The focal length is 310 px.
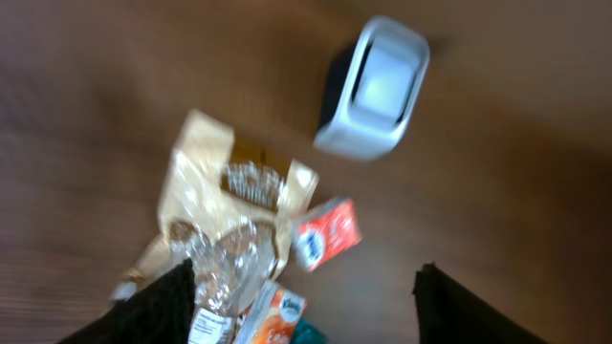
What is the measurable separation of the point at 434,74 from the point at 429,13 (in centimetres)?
11.5

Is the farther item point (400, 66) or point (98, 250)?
point (400, 66)

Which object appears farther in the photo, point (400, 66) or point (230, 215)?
point (400, 66)

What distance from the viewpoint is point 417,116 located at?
45.0 centimetres

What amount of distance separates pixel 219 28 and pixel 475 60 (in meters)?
0.358

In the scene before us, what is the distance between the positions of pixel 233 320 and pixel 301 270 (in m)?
0.091

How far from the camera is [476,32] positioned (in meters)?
0.394

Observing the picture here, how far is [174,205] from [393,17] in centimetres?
34.5

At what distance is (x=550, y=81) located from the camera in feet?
1.514

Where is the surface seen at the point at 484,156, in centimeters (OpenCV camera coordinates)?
(29.3, -2.7, 50.9)

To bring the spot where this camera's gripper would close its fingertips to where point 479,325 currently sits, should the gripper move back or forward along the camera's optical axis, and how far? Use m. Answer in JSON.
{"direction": "back", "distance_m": 0.034}

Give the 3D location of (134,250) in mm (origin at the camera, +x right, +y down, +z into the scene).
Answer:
(-156, 71, 279)

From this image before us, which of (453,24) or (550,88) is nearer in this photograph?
(453,24)

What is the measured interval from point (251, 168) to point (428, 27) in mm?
297

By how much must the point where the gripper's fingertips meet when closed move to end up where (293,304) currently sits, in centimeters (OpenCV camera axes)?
(-1.2, 9.4, 20.4)

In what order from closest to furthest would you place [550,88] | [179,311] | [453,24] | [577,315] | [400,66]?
1. [179,311]
2. [400,66]
3. [453,24]
4. [550,88]
5. [577,315]

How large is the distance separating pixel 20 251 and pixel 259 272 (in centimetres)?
19.6

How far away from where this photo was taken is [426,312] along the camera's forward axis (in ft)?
0.282

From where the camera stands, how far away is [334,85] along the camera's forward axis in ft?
1.150

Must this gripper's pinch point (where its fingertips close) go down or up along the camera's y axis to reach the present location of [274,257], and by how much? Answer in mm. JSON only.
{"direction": "down", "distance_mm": 56}

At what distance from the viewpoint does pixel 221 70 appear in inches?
12.97

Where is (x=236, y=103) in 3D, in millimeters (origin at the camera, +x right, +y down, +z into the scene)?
(-75, -74, 333)

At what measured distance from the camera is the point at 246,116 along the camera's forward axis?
33.7 centimetres

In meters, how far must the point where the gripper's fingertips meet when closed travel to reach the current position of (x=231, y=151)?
0.222

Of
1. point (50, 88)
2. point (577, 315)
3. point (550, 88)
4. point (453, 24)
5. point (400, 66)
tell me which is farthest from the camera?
point (577, 315)

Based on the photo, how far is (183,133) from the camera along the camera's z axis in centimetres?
30.7

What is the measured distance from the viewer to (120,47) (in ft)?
0.949
